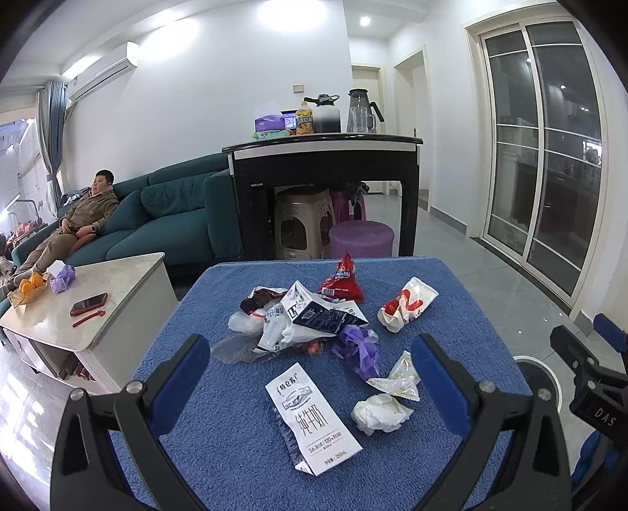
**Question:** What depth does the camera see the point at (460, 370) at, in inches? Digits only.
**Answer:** 2.8

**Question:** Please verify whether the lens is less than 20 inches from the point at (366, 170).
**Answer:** no

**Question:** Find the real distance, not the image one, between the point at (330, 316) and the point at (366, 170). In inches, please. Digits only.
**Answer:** 27.4

